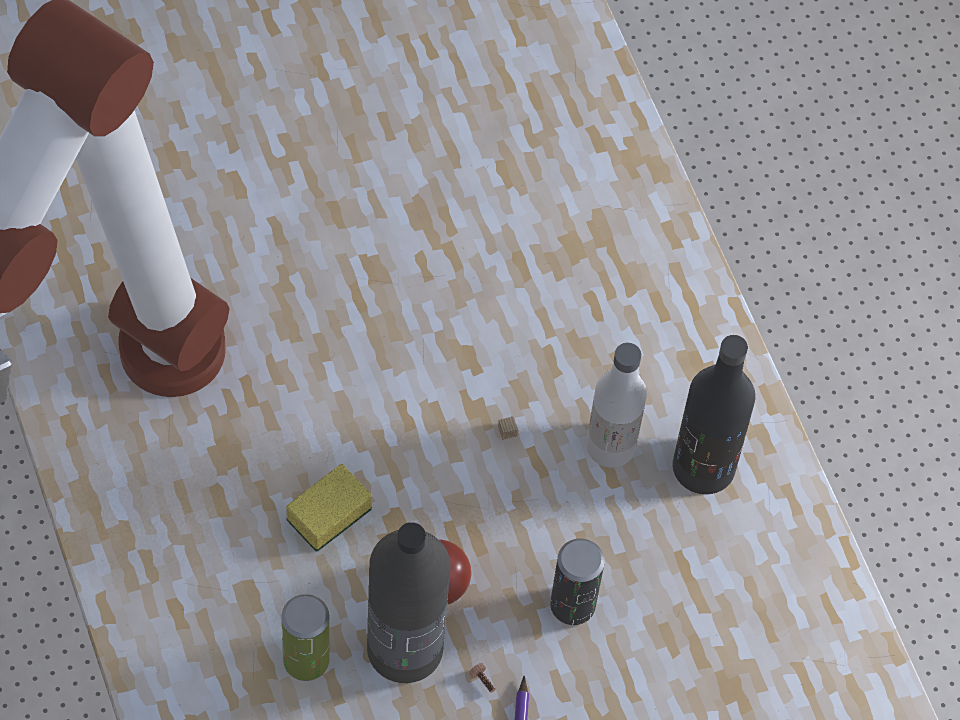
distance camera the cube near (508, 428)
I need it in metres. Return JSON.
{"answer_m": 3.55}
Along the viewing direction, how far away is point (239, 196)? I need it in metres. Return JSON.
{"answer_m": 3.71}
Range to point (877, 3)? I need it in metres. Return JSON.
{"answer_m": 4.97}
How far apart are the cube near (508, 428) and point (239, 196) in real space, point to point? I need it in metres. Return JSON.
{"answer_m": 0.46}
